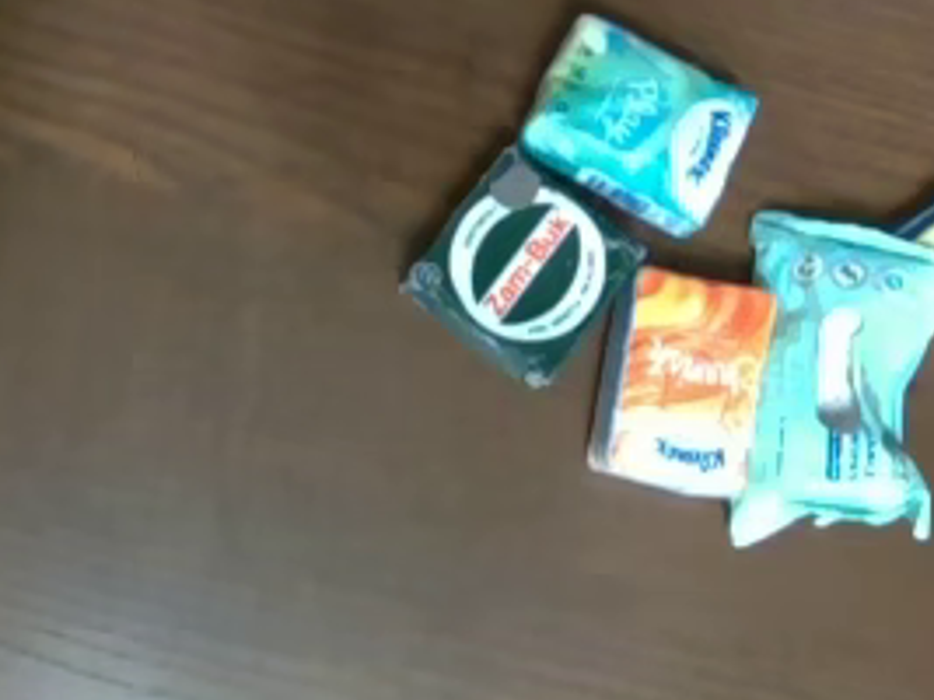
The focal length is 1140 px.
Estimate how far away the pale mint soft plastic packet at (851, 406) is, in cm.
41.1
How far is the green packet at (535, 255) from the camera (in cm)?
40.7
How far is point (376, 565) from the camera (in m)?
0.416
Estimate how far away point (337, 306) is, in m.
0.422
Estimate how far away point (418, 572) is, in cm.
41.7
